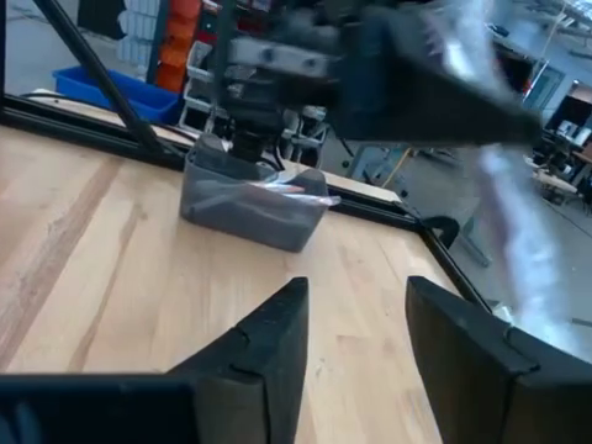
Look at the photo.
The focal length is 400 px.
Q: Pick the farther one: the point at (120, 127) or the point at (569, 225).
A: the point at (569, 225)
Q: Of the point at (427, 195) and the point at (255, 257), which sits deeper in the scene?
A: the point at (427, 195)
Q: Is it the point at (1, 231) or the point at (433, 188) that's farther from the camera?
A: the point at (433, 188)
Q: How far off is the point at (588, 259) from whoever took this picture?
A: 3.99 m
